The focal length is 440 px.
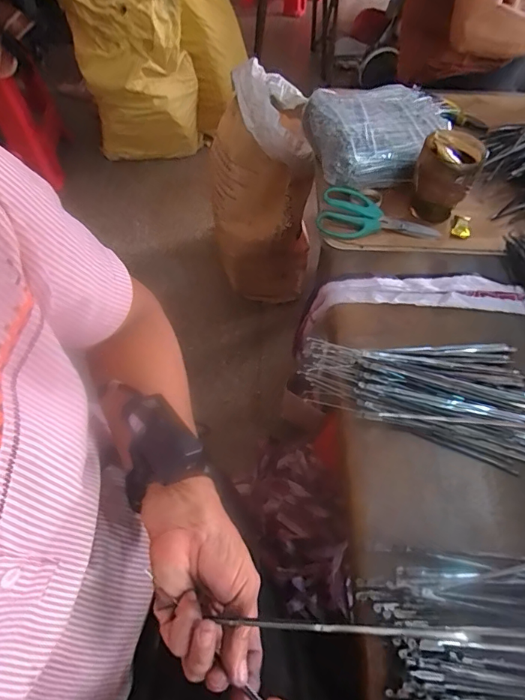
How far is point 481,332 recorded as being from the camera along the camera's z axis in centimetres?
56.2

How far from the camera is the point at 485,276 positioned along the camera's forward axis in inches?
24.20

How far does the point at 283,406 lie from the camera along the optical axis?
120.8 cm

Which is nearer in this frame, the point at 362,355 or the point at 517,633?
the point at 517,633

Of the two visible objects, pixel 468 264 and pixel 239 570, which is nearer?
pixel 239 570

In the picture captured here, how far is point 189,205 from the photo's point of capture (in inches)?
68.92

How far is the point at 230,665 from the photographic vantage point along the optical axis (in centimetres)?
27.9

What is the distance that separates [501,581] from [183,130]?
1.807 metres

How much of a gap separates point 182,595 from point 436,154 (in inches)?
25.29

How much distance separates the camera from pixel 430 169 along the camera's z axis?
2.063 ft

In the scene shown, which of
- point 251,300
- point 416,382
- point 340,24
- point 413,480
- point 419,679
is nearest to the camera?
point 419,679

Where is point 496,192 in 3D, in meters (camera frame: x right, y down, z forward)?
(0.401, -0.271, 0.748)

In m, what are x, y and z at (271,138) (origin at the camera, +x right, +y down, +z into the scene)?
(0.020, -0.494, 1.017)

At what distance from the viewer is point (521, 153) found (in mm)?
789

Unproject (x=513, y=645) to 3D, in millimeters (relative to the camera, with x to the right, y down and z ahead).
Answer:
(202, 238, 351)

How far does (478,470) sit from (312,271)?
3.472ft

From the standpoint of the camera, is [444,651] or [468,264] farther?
[468,264]

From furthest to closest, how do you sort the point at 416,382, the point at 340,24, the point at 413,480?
the point at 340,24
the point at 416,382
the point at 413,480

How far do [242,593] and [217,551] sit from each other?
0.031 meters

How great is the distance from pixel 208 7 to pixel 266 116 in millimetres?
918

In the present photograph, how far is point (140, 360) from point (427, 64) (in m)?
1.137

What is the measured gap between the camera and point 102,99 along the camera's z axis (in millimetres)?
1571

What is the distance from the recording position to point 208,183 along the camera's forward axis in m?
1.752
